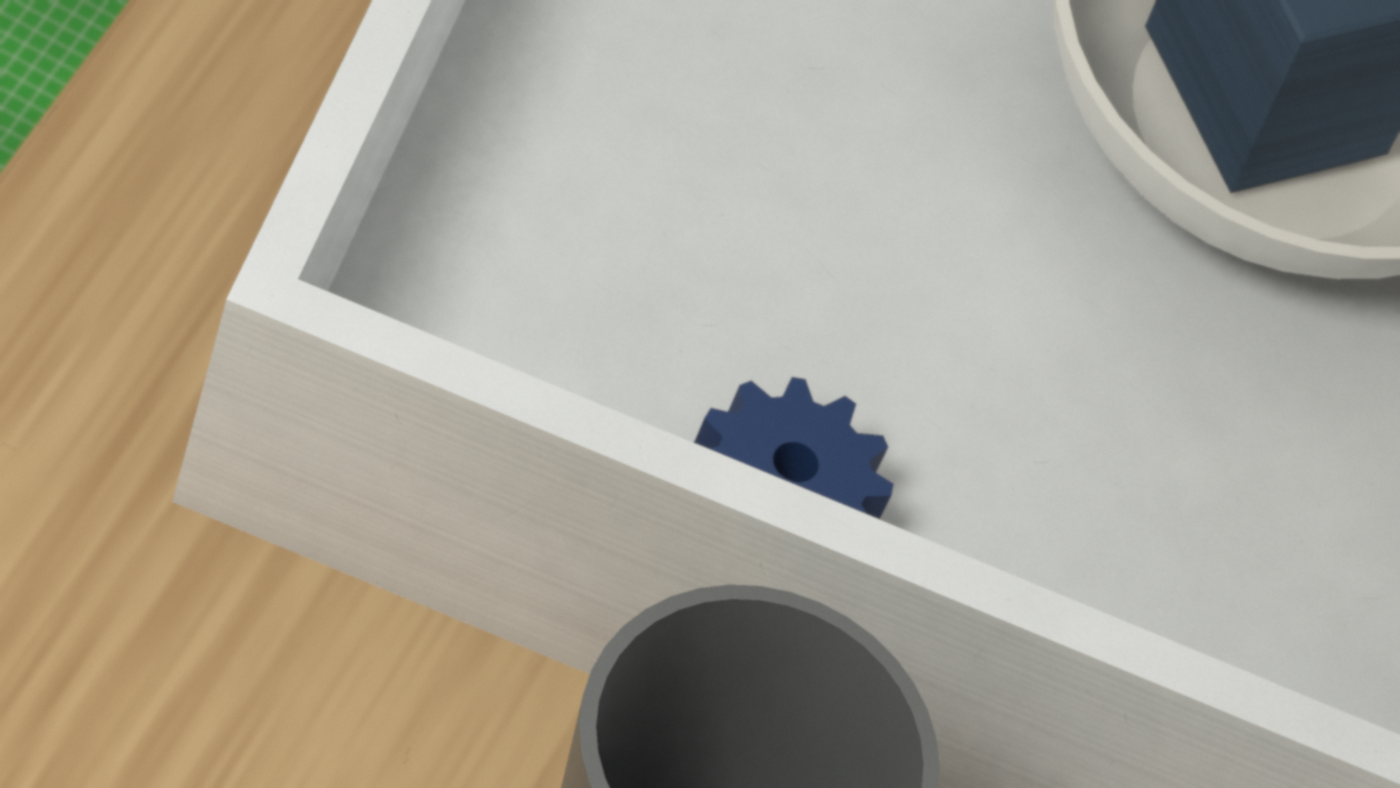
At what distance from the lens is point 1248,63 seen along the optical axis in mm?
1078

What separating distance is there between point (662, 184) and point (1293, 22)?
0.139m

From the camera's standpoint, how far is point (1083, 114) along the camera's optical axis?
3.529 ft

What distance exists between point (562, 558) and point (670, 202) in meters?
0.121

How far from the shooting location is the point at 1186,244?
1.098 meters

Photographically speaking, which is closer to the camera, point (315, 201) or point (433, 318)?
point (315, 201)

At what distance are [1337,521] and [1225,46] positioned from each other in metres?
0.107

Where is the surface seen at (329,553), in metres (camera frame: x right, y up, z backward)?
(-0.075, -0.032, -1.004)

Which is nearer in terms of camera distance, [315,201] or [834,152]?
[315,201]

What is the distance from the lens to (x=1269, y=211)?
3.621 ft

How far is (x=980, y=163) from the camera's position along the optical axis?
1.098 m

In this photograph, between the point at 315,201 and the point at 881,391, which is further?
the point at 881,391

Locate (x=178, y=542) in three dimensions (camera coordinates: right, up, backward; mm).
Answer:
(-105, -30, -1003)

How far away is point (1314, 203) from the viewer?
3.635 feet

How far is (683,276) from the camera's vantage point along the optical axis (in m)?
1.063

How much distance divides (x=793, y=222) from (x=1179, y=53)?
0.327 feet

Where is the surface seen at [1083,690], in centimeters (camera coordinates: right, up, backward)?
(7.4, -5.7, -95.7)

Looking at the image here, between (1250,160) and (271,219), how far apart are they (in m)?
0.243

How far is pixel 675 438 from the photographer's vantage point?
3.125 feet

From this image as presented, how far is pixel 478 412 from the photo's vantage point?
0.949 m

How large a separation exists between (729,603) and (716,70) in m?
0.227
